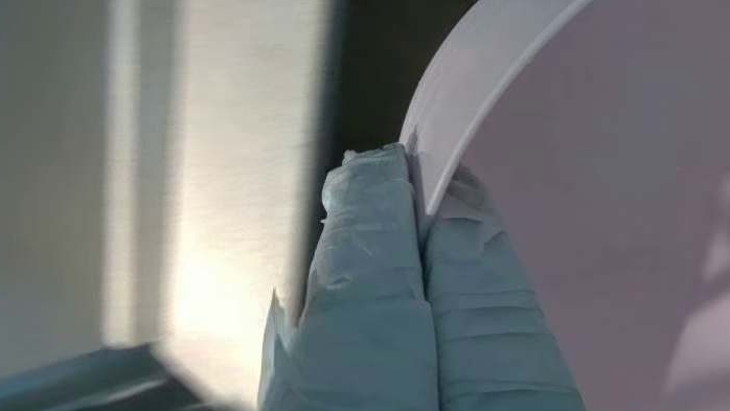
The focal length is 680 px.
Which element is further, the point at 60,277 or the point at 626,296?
the point at 60,277

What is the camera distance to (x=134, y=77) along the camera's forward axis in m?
0.48

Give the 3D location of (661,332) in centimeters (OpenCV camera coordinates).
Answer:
(8.3, 3.6, 19.1)

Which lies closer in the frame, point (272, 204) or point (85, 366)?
point (272, 204)

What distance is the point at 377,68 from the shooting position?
0.43 meters

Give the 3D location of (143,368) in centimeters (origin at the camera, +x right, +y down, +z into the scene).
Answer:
(-19.1, 14.1, 57.1)

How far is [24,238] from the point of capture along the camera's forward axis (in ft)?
1.62

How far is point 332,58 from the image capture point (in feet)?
1.27

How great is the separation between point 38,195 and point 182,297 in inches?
5.12

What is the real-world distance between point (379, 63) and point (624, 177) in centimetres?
26.5

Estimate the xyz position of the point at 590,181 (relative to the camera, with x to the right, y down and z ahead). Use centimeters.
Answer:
(6.1, -0.6, 18.4)

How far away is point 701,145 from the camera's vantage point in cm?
18.0

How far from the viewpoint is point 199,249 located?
1.561ft

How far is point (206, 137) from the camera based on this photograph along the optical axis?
0.44 m

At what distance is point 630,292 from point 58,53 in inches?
16.30

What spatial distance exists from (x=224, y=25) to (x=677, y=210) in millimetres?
302

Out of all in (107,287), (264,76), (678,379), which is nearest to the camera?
(678,379)

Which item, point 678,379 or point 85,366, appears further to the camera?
point 85,366

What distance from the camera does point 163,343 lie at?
544 millimetres

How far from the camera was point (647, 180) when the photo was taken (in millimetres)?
186

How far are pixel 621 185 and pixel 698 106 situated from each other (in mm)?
28

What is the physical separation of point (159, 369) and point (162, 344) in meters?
0.03

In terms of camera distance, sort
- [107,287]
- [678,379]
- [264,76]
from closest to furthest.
[678,379]
[264,76]
[107,287]
